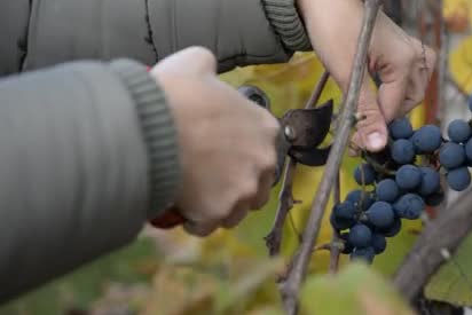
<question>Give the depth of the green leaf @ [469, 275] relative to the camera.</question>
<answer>1216 mm</answer>
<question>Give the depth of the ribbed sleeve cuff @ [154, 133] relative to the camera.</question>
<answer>979 mm</answer>
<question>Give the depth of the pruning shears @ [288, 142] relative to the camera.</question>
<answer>1213 mm</answer>
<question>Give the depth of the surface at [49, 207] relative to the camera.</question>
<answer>946 mm</answer>
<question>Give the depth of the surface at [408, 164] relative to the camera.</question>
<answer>1199 mm</answer>
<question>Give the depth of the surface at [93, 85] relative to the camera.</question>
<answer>973 mm</answer>
